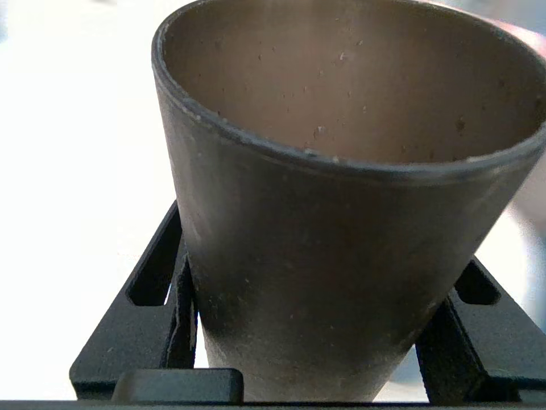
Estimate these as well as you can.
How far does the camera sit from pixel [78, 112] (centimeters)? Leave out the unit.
49.8
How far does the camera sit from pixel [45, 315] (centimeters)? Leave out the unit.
27.6
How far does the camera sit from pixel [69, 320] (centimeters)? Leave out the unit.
27.5
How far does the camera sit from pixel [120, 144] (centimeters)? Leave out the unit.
45.5
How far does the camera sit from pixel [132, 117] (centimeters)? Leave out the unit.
50.6
